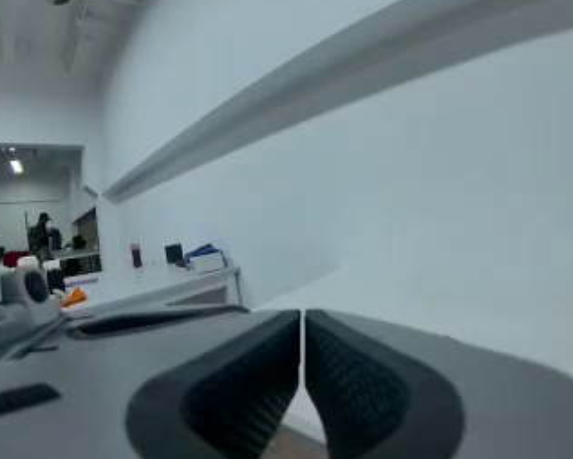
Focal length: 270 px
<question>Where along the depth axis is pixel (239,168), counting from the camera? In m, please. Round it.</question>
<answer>Approximately 1.26 m.</answer>
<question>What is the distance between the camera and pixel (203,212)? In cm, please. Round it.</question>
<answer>Approximately 153 cm.</answer>
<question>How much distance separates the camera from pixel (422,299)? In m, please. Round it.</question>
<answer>Approximately 0.58 m.</answer>
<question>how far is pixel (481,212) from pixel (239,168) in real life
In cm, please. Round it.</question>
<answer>Approximately 100 cm.</answer>
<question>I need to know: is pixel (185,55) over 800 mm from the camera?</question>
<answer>Yes.</answer>
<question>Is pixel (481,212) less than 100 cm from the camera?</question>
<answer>Yes.</answer>
